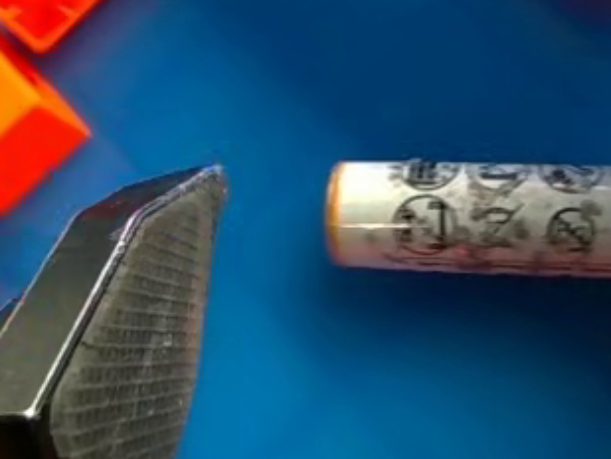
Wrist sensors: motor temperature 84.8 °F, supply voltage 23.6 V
(1) How far would I have to move to get from the surface at [396, 285] to the surface at [95, 363] in a straight line?
Solution: 6.2 centimetres
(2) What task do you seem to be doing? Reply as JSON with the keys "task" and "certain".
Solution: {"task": "possibly approaching a printed cylinder to pick it up", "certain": false}
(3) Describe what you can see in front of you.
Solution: A pale cylinder printed with dark circular symbols enters from the right, against a plain blue background. On the left is a dark metal jaw with a ridged face, and bright orange-red pieces show in the top left corner.
(4) How much distance lies between the surface at [91, 115] and the surface at [238, 46], point to point?
Solution: 2.9 centimetres
(5) Any idea how far the small silvery-grey metal battery at [526, 216] is from the surface at [117, 357]?
Solution: 5.8 centimetres
(6) How far apart, point to point, are the surface at [428, 400] and the surface at [151, 370]?
Solution: 5.1 centimetres
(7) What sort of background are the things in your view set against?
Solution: A plain blue surface
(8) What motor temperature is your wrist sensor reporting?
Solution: 84.8 °F
